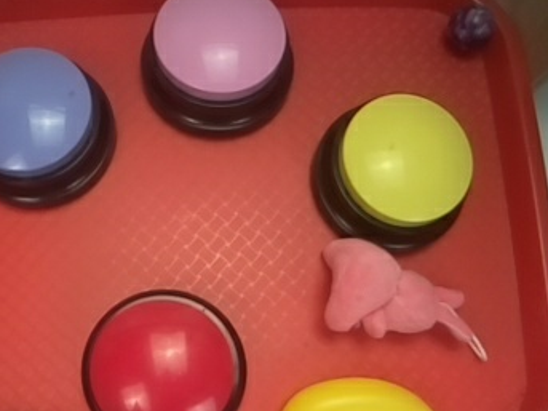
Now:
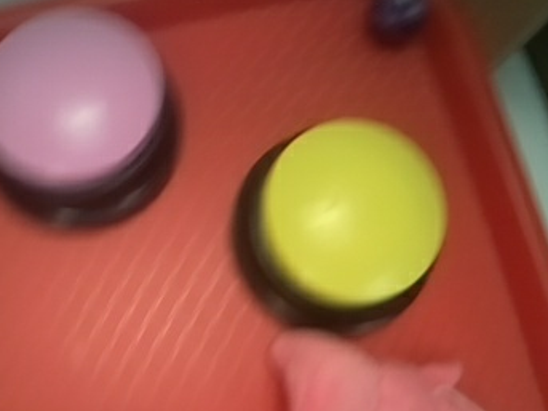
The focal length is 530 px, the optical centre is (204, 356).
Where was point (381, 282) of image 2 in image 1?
[416, 212]
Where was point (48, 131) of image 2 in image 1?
[202, 58]
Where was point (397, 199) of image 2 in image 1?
[437, 154]
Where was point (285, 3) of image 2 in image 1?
[385, 8]
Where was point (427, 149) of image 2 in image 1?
[471, 136]
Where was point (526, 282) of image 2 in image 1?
[526, 245]
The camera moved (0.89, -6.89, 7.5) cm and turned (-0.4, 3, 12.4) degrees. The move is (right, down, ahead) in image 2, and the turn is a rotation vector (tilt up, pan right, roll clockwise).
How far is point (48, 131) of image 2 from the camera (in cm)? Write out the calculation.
Same point in image 1: (202, 58)
Lens distortion: too large to triangulate
Depth ≈ 19.0 cm
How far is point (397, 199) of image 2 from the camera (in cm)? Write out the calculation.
Same point in image 1: (437, 154)
Lens distortion: too large to triangulate
Depth ≈ 19.4 cm
